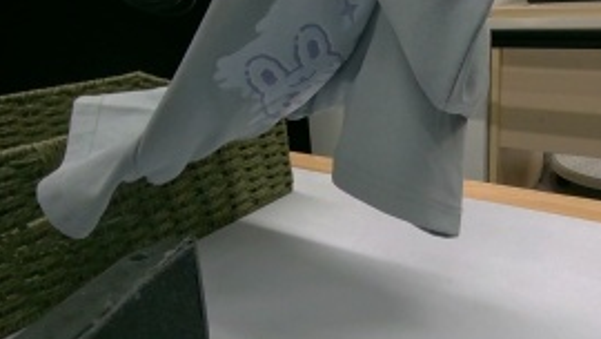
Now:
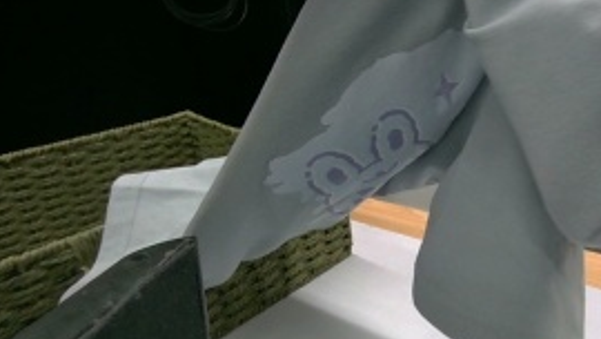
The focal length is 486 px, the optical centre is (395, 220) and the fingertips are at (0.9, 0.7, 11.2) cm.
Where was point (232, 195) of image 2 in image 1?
[185, 90]
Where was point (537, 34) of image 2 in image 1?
out of view
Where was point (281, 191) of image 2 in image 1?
[226, 86]
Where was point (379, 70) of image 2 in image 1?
out of view
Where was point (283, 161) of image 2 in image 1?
[227, 60]
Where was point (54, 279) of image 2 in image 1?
[22, 178]
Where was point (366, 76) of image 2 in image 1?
out of view
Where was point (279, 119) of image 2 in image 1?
[223, 25]
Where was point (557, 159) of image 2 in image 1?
[416, 37]
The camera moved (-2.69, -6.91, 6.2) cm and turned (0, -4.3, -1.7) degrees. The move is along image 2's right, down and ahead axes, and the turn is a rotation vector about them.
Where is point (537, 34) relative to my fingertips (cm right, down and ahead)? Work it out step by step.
In image 1: out of view, so can't triangulate
Depth ≈ 14.4 cm
Right of the camera = (x - centre x) · depth / focal length = (537 - 395) · 14.4 / 486 = 4.2 cm
Down from the camera = (y - centre y) · depth / focal length = (34 - 220) · 14.4 / 486 = -5.5 cm
Offset = (right, down, depth) - fingertips = (4.2, -5.5, 14.4) - (0.9, 0.7, 11.2) = (3.3, -6.2, 3.2) cm
Between the fingers? no
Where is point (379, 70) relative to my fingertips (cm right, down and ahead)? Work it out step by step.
In image 1: out of view, so can't triangulate
Depth ≈ 18.1 cm
Right of the camera = (x - centre x) · depth / focal length = (379 - 395) · 18.1 / 486 = -0.6 cm
Down from the camera = (y - centre y) · depth / focal length = (70 - 220) · 18.1 / 486 = -5.6 cm
Offset = (right, down, depth) - fingertips = (-0.6, -5.6, 18.1) - (0.9, 0.7, 11.2) = (-1.5, -6.3, 6.9) cm
Between the fingers? no
